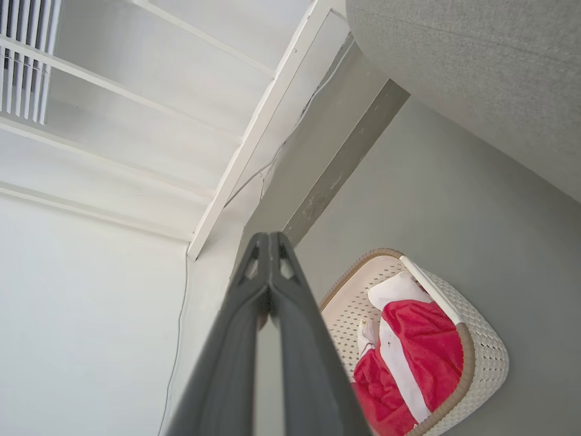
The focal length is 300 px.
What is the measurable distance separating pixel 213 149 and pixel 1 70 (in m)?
0.606

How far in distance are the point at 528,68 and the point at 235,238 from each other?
3.337 feet

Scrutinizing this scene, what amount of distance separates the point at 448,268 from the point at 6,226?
3.539ft

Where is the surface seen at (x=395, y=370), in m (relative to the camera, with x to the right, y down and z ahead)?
(0.143, 0.209, 0.419)

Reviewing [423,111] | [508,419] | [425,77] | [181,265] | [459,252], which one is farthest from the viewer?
[181,265]

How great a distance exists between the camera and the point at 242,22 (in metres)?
0.851

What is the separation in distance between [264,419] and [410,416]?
1.662 feet

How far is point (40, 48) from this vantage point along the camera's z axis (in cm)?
59.0

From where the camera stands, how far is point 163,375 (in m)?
0.950

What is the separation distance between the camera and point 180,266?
3.282ft

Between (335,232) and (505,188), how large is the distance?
37.6 cm

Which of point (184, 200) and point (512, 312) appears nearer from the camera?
point (512, 312)

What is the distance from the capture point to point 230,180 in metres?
0.869

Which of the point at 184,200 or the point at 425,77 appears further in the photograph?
the point at 184,200

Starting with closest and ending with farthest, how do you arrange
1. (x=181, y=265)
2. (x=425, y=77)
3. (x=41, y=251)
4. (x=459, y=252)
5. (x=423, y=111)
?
(x=425, y=77) < (x=459, y=252) < (x=423, y=111) < (x=41, y=251) < (x=181, y=265)

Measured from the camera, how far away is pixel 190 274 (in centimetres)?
101.7

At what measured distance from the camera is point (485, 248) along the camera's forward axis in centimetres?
46.2

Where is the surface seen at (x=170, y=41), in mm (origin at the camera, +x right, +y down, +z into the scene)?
(-353, -523, 831)

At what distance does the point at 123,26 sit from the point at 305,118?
596 millimetres

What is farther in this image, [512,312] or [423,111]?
[423,111]

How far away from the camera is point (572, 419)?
1.068ft

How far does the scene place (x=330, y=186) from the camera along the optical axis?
800mm

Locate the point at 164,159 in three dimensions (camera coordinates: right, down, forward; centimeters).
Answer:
(-44.4, -20.7, 100.5)
